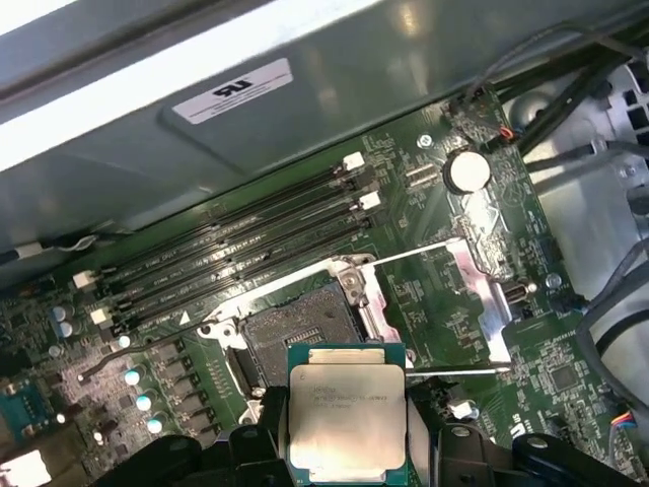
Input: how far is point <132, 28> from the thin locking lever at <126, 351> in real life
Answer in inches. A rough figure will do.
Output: 8
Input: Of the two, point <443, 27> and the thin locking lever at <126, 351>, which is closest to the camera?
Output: point <443, 27>
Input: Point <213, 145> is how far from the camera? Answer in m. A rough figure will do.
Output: 0.13
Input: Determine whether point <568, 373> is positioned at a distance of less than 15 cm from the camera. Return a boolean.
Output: False
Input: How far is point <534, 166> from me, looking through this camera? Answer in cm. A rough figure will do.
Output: 22
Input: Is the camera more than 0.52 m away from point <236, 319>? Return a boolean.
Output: False
